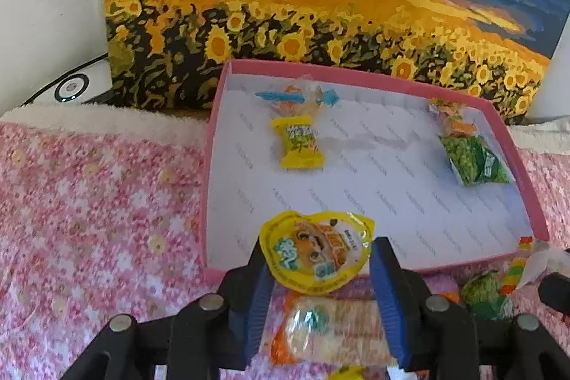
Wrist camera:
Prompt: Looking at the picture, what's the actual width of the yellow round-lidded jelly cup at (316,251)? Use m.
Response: Around 0.040 meters, I'd say.

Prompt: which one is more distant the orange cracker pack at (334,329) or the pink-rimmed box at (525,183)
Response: Probably the pink-rimmed box.

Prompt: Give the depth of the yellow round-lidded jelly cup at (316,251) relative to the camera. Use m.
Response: 0.108 meters or so.

